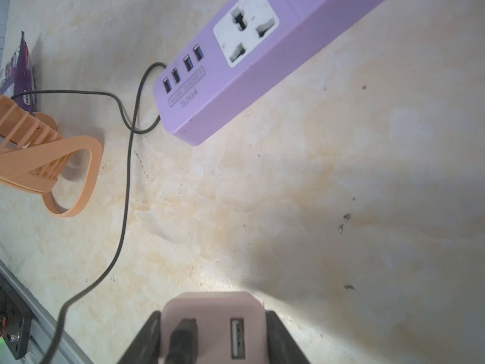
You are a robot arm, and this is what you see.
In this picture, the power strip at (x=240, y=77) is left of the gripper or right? Confirmed: right.
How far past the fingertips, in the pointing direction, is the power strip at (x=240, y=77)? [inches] Close to 2.9 in.
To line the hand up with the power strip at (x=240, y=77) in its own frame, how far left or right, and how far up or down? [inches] The gripper should go 0.6 in right and 3.4 in up.
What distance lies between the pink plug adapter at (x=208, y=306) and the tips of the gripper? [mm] Looks like 20 mm.
